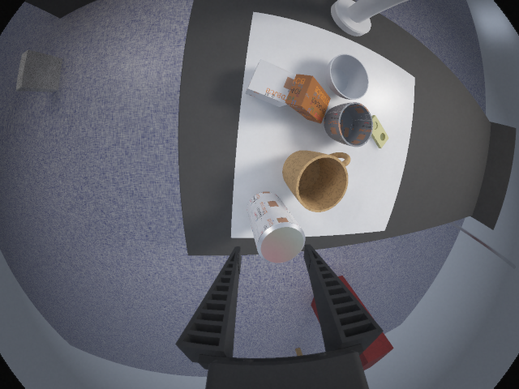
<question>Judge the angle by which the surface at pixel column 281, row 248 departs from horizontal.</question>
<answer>Roughly 0°.</answer>
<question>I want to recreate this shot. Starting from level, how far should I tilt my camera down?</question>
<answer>Roughly 67°.</answer>
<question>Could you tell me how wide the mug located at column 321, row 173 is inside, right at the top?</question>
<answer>Roughly 8 centimeters.</answer>
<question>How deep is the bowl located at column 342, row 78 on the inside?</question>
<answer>Roughly 4 centimeters.</answer>
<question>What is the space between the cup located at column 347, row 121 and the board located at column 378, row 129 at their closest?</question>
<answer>Roughly 3 centimeters.</answer>
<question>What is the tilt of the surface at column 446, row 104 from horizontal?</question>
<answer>Roughly 0°.</answer>
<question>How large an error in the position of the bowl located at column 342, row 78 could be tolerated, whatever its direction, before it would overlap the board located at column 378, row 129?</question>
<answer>Roughly 7 centimeters.</answer>
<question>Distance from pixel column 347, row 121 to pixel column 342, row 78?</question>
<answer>Roughly 8 centimeters.</answer>
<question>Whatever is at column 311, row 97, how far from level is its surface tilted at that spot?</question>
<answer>Roughly 38°.</answer>
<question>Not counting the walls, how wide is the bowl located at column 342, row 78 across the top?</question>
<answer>Roughly 8 centimeters.</answer>
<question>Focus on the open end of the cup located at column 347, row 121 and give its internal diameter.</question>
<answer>Roughly 7 centimeters.</answer>
